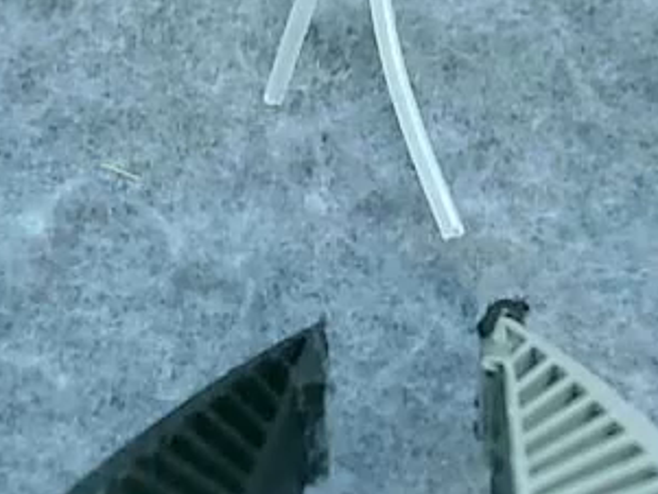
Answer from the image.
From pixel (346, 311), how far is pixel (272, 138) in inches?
1.1

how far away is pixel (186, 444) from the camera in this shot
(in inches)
4.3

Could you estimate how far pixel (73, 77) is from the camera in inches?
5.9

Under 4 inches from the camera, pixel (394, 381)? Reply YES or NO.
NO.

